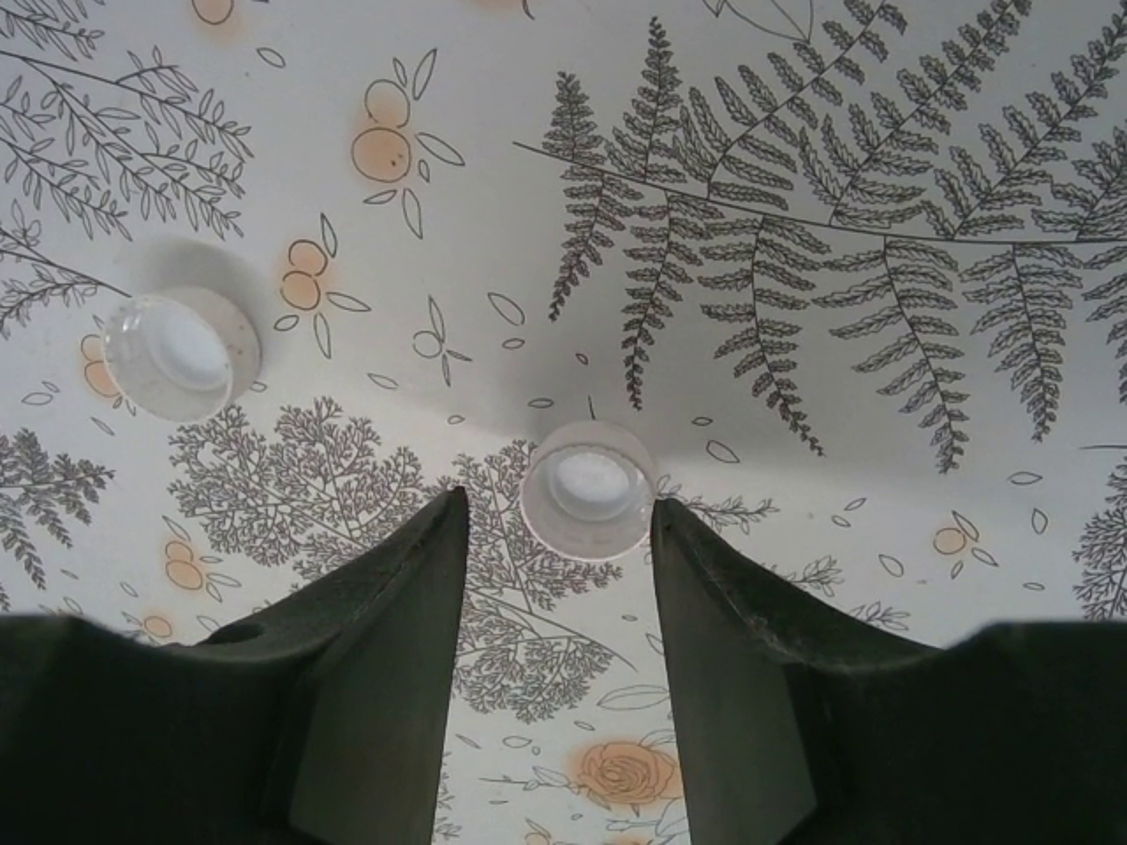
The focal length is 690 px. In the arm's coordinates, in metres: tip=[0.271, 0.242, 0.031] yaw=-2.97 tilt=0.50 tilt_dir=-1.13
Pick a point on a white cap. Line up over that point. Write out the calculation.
White cap: pixel (587, 490)
Where the gripper would land: (571, 470)
Error right in the image: about 0.004 m
Error up in the image: about -0.006 m
Image right, in the arm's axes = (cos(yaw), sin(yaw)) = (cos(-2.97), sin(-2.97)) = (-0.985, -0.171)
Image up, in the arm's axes = (-sin(yaw), cos(yaw)) = (0.171, -0.985)
Move = error right * image right + error up * image up = 0.004 * (-0.985, -0.171) + (-0.006) * (0.171, -0.985) = (-0.005, 0.005) m
New position = tip + move = (0.271, 0.242) + (-0.005, 0.005) = (0.266, 0.247) m
Distance to move = sqrt((-0.005)^2 + 0.005^2) = 0.007 m
Already lined up (within 0.02 m)? 0.007 < 0.02, so yes
